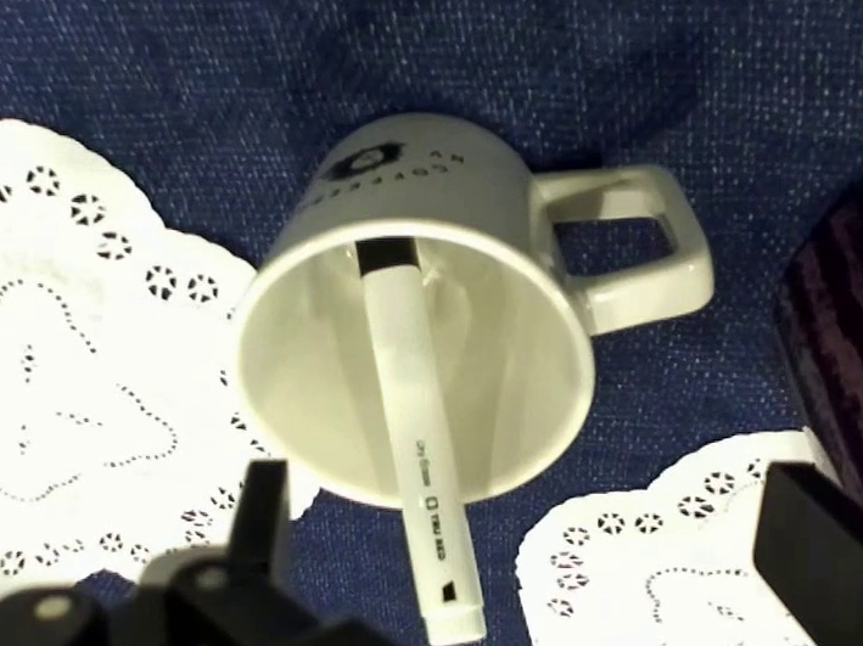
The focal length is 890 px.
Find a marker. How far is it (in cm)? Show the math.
Position in the image: (420, 430)
Endpoints: (391, 448), (451, 437)
Size in pixels = √((451 − 391)² + (448 − 437)²) = 61 px
True size ≈ 1.7 cm
Depth = focal length × true size ÷ size in pixels = 890 × 1.7 ÷ 61 = 24.8 cm
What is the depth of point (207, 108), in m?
0.277
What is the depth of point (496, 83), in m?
0.264
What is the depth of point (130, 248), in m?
0.310
